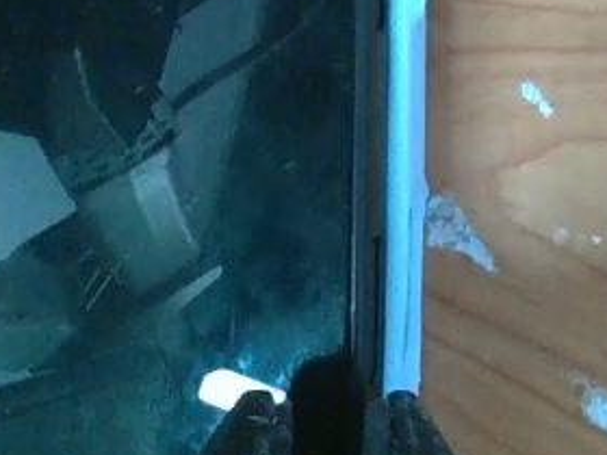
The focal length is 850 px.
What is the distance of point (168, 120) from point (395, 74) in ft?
0.103

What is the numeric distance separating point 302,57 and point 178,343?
0.041 m

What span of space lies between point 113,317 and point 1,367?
2.3cm

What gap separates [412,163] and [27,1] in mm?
61

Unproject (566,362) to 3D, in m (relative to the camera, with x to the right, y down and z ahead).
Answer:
(0.032, 0.016, 0.104)

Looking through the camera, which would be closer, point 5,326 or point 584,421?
point 584,421

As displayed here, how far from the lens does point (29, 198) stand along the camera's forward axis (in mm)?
125

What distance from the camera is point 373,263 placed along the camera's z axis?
0.106m

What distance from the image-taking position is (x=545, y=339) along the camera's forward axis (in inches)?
4.13

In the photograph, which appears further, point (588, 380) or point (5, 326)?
point (5, 326)

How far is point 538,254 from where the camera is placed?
0.342ft

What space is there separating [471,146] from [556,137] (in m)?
0.011

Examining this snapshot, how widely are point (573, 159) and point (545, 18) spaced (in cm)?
1.8

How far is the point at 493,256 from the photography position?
10.7 centimetres

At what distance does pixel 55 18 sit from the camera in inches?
4.71

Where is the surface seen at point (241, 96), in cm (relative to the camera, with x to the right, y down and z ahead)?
(-0.8, -1.7, 10.8)

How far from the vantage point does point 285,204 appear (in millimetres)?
107

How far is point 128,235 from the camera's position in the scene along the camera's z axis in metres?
0.118

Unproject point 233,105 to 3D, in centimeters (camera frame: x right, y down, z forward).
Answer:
(-0.9, -1.6, 10.9)

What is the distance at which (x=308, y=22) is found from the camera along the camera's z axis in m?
0.104

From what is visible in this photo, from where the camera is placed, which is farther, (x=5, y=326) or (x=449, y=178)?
(x=5, y=326)
